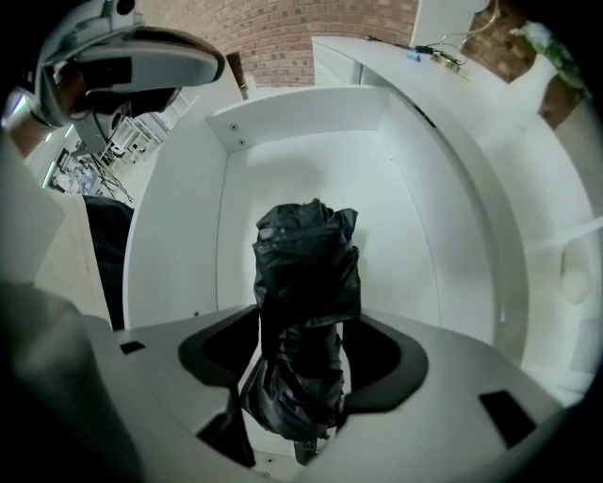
How far do you reckon the open white drawer at pixel (178, 236) is from point (342, 165) (mm)? Write numbers in words.
=> two hundred thirty-two millimetres
What depth does the camera see the open white drawer at pixel (178, 236) at (mm)? Write numbers in words.
=> one hundred twenty-three millimetres
How far away from the viewer does point (266, 169) sit (mm)? Write numbers in words.
=> two hundred ten millimetres
What's the depth of point (287, 152) in this frame (mm)? Write numbers in words.
=> two hundred fifteen millimetres
Please tell me the depth of point (228, 274) as seen from the camera. Answer in mm. Write numbers in words.
=> one hundred seventy-three millimetres
I'd like the distance from the camera to point (342, 165). Answer in mm. Write numbers in words.
=> one hundred ninety-six millimetres
What is the distance between the camera and point (288, 116) (mm)? Write numbers in words.
=> one hundred eighty-six millimetres
Work out how far point (287, 152) is from point (228, 274). Answer in mm. Write numbers in words.
=> two hundred ten millimetres
